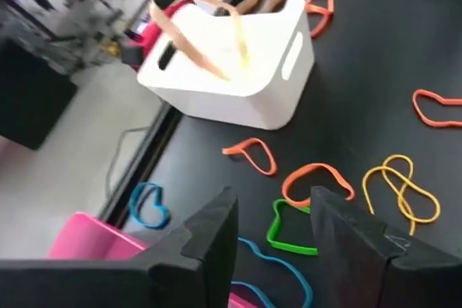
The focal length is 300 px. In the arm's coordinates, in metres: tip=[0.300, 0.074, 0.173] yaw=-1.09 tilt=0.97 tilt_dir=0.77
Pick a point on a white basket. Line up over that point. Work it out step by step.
White basket: pixel (238, 67)
Going straight down, the gripper lands at: (343, 273)
Offset right in the picture: about -0.096 m
Offset up in the picture: about 0.274 m
Picture right, in the arm's axes = (cos(yaw), sin(yaw)) = (cos(-1.09), sin(-1.09)) = (0.462, -0.887)
Picture up, in the arm's axes = (-sin(yaw), cos(yaw)) = (0.887, 0.462)
Move = offset right * picture right + offset up * picture up = -0.096 * (0.462, -0.887) + 0.274 * (0.887, 0.462) = (0.199, 0.212) m
New position = tip + move = (0.300, 0.074) + (0.199, 0.212) = (0.499, 0.286) m
Length of the move = sqrt(0.199^2 + 0.212^2) = 0.291 m
Already lined up (within 0.02 m)? 0.291 >= 0.02, so no
